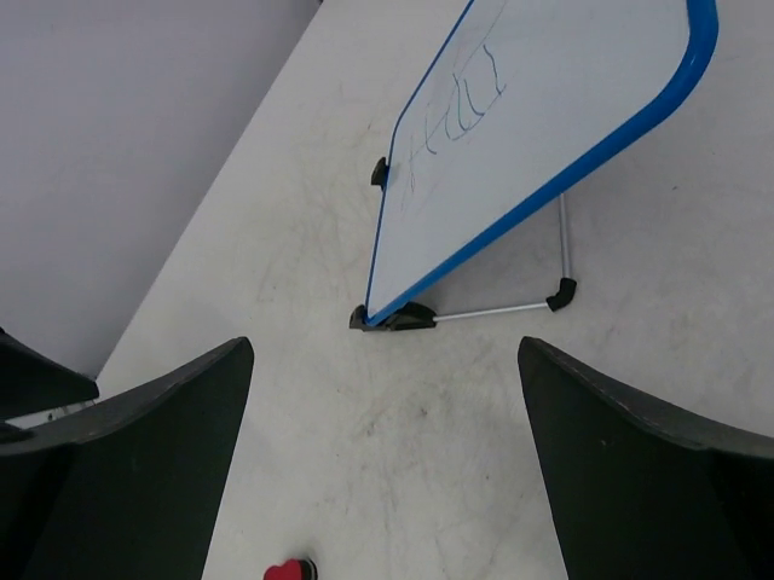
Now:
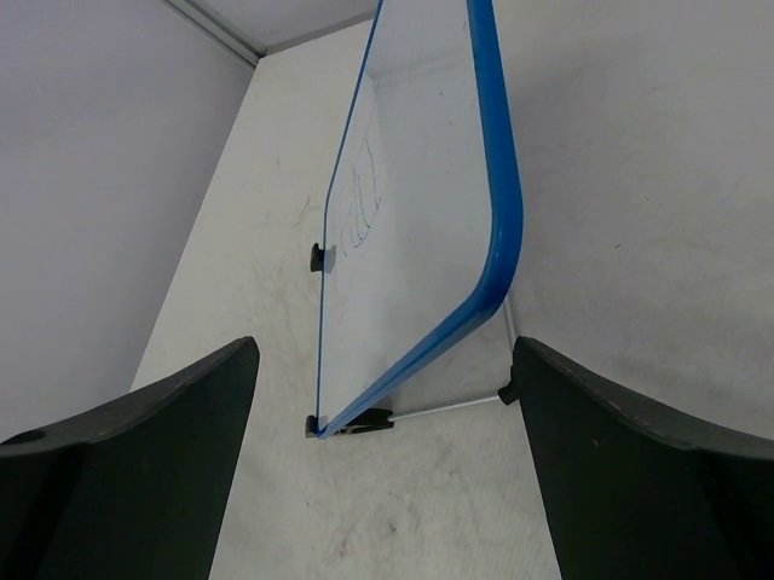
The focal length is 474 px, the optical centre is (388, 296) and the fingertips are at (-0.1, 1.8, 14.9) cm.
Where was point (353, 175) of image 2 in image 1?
[455, 81]
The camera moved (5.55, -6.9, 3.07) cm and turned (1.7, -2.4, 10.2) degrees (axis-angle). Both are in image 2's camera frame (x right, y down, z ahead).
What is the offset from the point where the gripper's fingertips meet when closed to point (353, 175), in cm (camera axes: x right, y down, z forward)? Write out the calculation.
Match in image 1: (455, 81)
Lens distortion: small
With the camera's turn undone = (455, 81) rotated by (-1.7, 2.4, -10.2) degrees = (437, 87)
Parallax in y = 87 - 175 = -88 px
Pixels from centre = 87 - 296 = -209 px
Depth = (focal length × move down - pixels from centre × move ahead) / parallax = (474 × (-6.9) - (-209) × 3.07) / (-88) = (-3270.6 - (-641.63)) / (-88) = -2628.97 / (-88) = 29.9 cm
Right of the camera = (x - centre x) × depth / focal length = (353 - 388) × 29.9 / 474 = -2.2 cm
Down from the camera = (y - centre y) × depth / focal length = (175 - 296) × 29.9 / 474 = -7.6 cm
Offset = (right, down, depth) - fingertips = (-2.2, -7.6, 29.9) - (-0.1, 1.8, 14.9) = (-2.1, -9.4, 15.0) cm
Between the fingers? no
